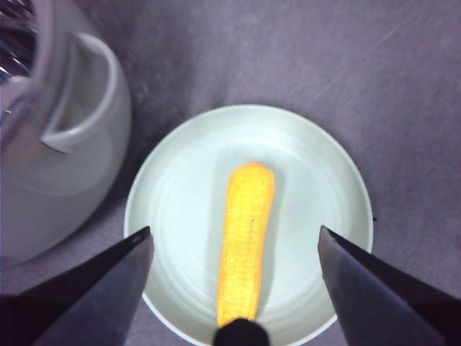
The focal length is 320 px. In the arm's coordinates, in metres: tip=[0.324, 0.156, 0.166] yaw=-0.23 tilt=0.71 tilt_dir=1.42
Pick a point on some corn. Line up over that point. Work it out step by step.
Corn: pixel (252, 184)
Going straight down, the gripper lands at: (244, 257)
Offset right in the picture ≈ 0.006 m
Offset up in the picture ≈ 0.056 m
Picture right, in the arm's axes = (cos(yaw), sin(yaw)) = (cos(-0.23), sin(-0.23)) = (0.974, -0.228)
Picture up, in the arm's axes = (-sin(yaw), cos(yaw)) = (0.228, 0.974)
Move = offset right × picture right + offset up × picture up = 0.006 × (0.974, -0.228) + 0.056 × (0.228, 0.974) = (0.019, 0.053) m
Goal = tip + move = (0.324, 0.156) + (0.019, 0.053) = (0.343, 0.209) m
Length of the move = √(0.019² + 0.053²) = 0.056 m
Lined up to begin with (within 0.02 m)? 0.056 ≥ 0.02, so no
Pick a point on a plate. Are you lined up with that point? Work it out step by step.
Plate: pixel (176, 197)
Going straight down, the gripper lands at: (244, 257)
Offset right in the picture ≈ -0.063 m
Offset up in the picture ≈ 0.055 m
Picture right, in the arm's axes = (cos(yaw), sin(yaw)) = (cos(-0.23), sin(-0.23)) = (0.974, -0.228)
Picture up, in the arm's axes = (-sin(yaw), cos(yaw)) = (0.228, 0.974)
Move = offset right × picture right + offset up × picture up = -0.063 × (0.974, -0.228) + 0.055 × (0.228, 0.974) = (-0.049, 0.068) m
Goal = tip + move = (0.324, 0.156) + (-0.049, 0.068) = (0.275, 0.224) m
Length of the move = √((-0.049)² + 0.068²) = 0.084 m
Lined up (within 0.02 m)? 0.084 ≥ 0.02, so no
